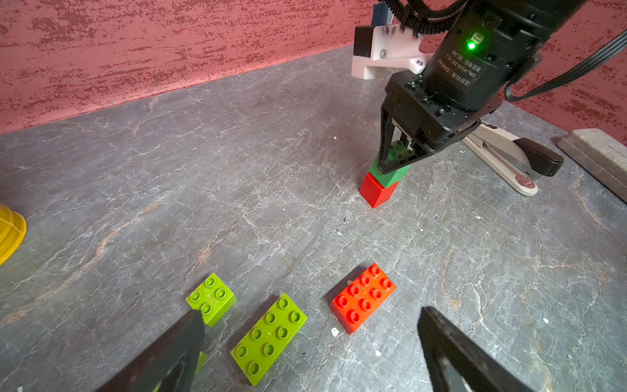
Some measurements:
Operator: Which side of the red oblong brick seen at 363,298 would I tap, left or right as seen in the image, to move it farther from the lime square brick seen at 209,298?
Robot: left
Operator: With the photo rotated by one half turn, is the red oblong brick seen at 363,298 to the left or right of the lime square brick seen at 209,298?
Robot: left
